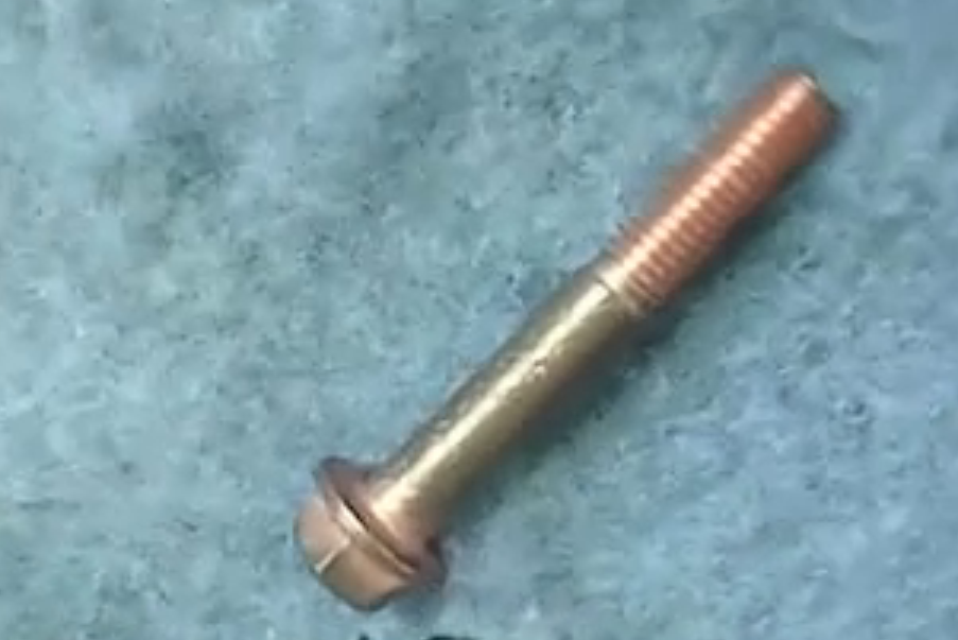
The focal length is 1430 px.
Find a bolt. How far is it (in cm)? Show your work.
Location: (549, 345)
Opposite edges: (315, 576), (829, 134)
Apparent size = √((829 - 315)² + (576 - 134)²) = 678 px
Real size ≈ 7.3 cm
Depth = focal length × real size / apparent size = 1430 × 7.3 / 678 = 15.4 cm
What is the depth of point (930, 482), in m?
0.164
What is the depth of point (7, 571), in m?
0.180
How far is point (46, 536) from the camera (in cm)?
17.8
